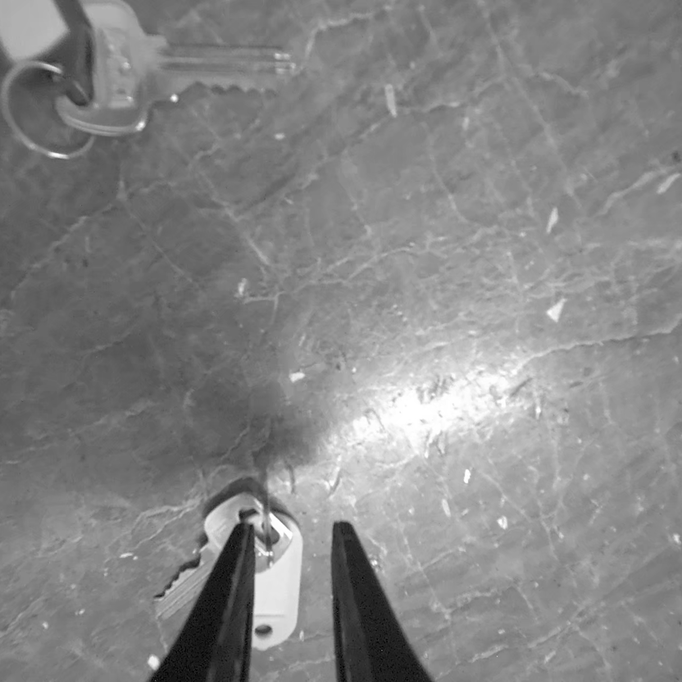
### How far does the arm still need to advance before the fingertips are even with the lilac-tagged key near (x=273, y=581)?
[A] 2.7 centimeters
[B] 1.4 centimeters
B

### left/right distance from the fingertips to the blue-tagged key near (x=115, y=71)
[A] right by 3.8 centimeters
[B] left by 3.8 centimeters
B

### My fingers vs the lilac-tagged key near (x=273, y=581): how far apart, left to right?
left by 0.5 centimeters

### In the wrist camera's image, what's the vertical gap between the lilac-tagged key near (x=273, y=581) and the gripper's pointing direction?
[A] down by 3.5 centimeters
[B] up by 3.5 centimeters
A

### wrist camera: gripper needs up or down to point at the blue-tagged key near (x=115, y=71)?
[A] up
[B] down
A

